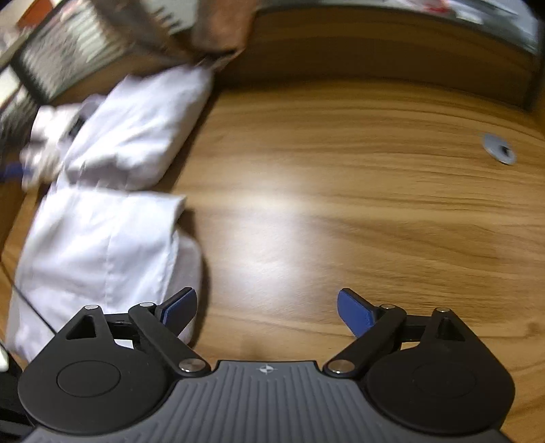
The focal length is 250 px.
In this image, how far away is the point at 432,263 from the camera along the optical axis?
19.3 cm

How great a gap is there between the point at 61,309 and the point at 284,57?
49.5 cm

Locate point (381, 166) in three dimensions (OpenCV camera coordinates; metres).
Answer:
(0.120, -0.074, 0.247)

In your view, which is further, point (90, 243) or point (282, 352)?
point (90, 243)

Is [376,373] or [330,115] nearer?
[376,373]

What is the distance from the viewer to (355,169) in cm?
25.2

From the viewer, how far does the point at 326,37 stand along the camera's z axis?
0.280 meters

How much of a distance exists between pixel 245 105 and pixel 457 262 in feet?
1.111

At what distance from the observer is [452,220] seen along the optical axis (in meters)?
0.203

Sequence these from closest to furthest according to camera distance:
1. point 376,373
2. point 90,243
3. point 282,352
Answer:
1. point 376,373
2. point 282,352
3. point 90,243

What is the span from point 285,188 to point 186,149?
164 millimetres

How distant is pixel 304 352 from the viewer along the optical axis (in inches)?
7.40

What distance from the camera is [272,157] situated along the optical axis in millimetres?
283

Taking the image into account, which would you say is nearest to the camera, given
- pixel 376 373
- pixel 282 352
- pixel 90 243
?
pixel 376 373

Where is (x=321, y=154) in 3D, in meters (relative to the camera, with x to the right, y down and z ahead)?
(0.058, -0.089, 0.270)

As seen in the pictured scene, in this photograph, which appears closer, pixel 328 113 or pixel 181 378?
pixel 181 378

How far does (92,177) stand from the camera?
0.351 metres

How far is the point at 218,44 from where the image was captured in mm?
313

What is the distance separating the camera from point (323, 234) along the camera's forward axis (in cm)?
22.9

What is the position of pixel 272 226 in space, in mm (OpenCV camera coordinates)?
(4, -9, 243)

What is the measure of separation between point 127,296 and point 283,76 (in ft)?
1.249

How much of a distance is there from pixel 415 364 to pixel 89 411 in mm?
78

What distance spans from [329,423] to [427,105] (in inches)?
14.99
